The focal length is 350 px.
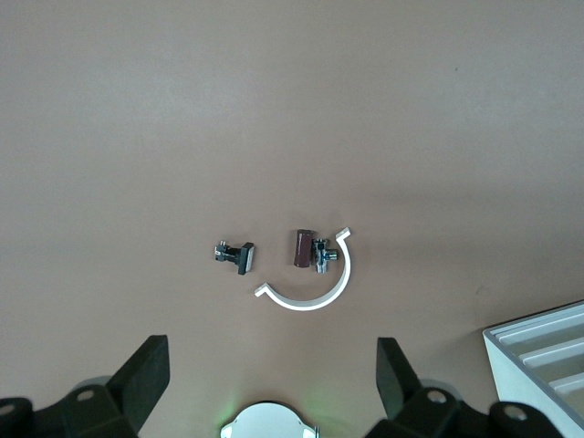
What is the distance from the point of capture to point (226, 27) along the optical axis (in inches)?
21.17

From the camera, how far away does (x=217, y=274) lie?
2.071ft

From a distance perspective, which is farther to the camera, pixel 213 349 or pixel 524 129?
pixel 213 349

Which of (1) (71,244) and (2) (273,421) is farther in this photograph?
(2) (273,421)

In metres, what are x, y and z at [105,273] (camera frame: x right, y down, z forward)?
(-0.340, 0.090, 0.631)

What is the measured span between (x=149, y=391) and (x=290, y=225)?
0.485 meters

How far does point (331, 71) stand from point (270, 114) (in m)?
0.116

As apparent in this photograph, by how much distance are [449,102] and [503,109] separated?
0.292ft

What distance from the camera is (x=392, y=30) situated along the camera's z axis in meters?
0.539

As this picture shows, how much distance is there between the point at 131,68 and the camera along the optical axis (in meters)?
0.551

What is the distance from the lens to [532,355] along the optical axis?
564 mm

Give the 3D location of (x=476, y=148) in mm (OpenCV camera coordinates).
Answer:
(301, -123, 581)

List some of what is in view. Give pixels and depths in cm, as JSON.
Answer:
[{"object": "cabinet", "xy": [538, 365], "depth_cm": 55.8}]

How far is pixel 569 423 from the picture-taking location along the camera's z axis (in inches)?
17.59

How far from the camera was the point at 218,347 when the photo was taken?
66.5 centimetres

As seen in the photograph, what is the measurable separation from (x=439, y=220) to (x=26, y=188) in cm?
70.6

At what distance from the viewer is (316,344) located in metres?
0.664

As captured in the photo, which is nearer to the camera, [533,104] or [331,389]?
[533,104]
